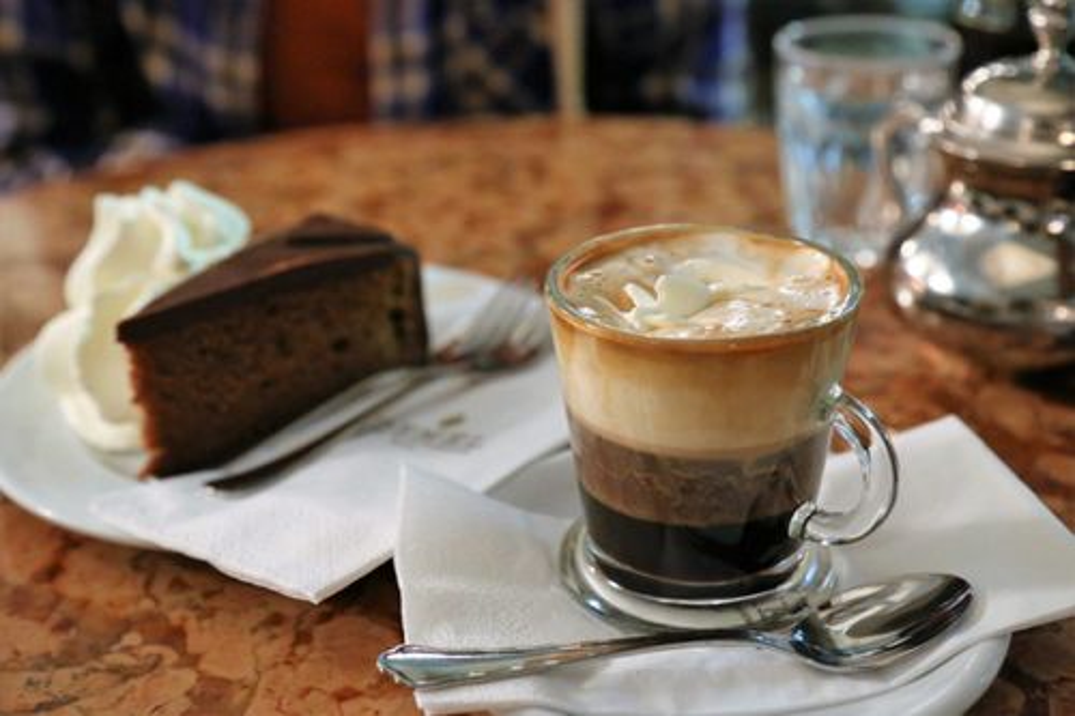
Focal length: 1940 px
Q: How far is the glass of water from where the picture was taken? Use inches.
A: 26.7 inches.
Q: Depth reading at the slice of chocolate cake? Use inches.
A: 21.7 inches.
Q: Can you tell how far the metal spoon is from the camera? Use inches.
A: 16.9 inches.
